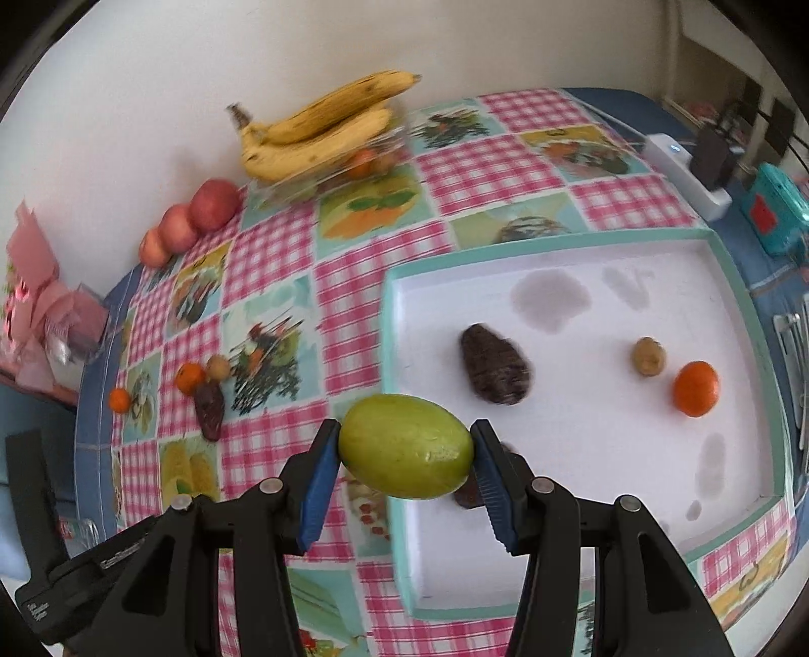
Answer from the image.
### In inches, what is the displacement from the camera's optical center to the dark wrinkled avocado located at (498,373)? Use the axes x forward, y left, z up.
[6.5, -2.1, -0.6]

